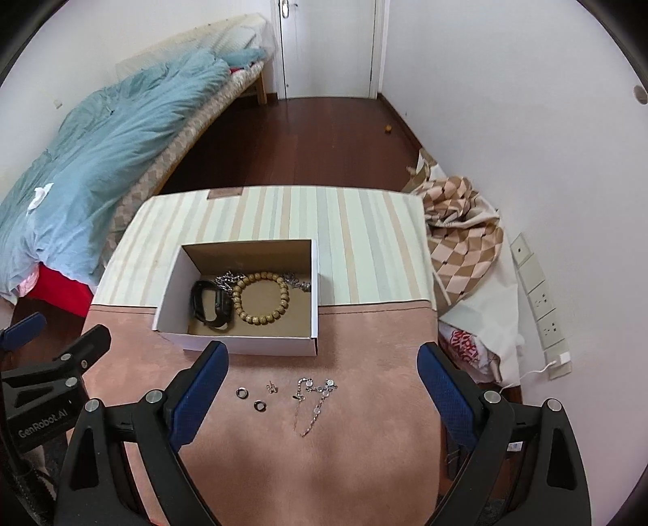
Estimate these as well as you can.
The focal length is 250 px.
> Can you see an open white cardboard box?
yep
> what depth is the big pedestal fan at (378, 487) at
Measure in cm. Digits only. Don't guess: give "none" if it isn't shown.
none
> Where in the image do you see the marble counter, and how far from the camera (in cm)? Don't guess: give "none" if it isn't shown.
none
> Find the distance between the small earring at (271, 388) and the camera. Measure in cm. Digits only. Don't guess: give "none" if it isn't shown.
26.1
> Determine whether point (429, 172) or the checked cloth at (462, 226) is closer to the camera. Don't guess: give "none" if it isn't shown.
checked cloth at (462, 226)
